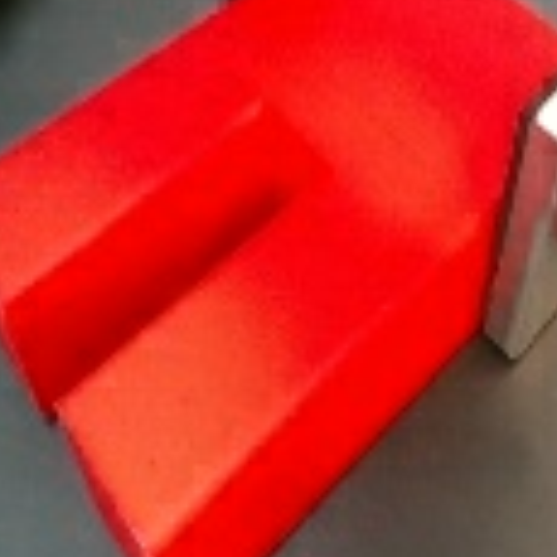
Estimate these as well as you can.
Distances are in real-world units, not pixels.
direct distance the spot at pixel [433, 385]–the spot at pixel [554, 472] - 2.3 centimeters
the spot at pixel [322, 317] depth - 11.7 centimeters
true distance the spot at pixel [215, 418] to the spot at pixel [94, 12] - 11.4 centimeters
3D dist the spot at pixel [113, 12] to the spot at pixel [322, 317] - 10.5 centimeters
